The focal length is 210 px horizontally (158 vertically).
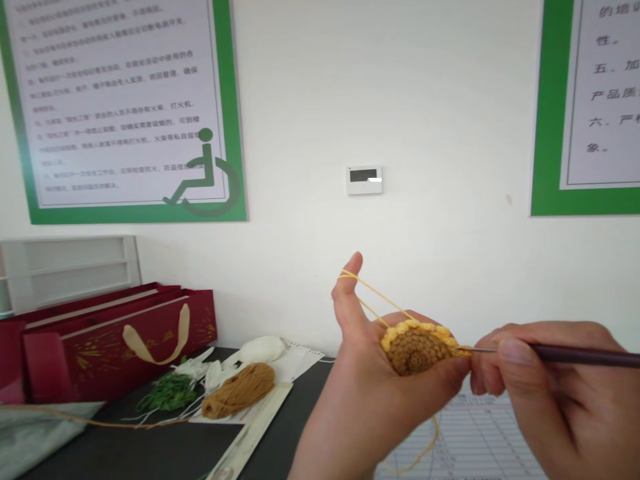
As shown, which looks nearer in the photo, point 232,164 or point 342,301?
point 342,301

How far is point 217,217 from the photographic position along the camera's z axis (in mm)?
659

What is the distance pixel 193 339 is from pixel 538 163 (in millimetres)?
1023

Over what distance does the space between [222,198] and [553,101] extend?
2.595 feet

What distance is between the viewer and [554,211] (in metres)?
0.349

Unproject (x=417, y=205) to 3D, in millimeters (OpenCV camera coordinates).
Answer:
(227, -107, 454)

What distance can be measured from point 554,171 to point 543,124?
12.5 cm

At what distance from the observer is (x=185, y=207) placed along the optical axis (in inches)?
26.97

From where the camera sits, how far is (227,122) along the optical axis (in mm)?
578

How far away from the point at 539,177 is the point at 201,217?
84.1 centimetres

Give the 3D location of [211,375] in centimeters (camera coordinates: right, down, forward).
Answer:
(-23.3, 40.5, 55.5)

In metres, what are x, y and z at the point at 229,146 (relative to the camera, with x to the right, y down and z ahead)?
(-0.217, -0.315, 0.594)

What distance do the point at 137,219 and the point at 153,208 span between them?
3.34 inches

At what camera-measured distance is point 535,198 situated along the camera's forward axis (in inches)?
14.12

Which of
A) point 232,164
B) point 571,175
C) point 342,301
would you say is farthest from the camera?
point 232,164

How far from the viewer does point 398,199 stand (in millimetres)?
469

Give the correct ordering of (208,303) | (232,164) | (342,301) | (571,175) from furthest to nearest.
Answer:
(208,303), (232,164), (571,175), (342,301)

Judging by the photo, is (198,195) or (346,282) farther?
(198,195)

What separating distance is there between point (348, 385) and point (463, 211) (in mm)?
467

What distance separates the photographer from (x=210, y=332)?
0.728 m

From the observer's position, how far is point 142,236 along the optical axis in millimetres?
783

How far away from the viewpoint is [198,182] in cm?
64.7
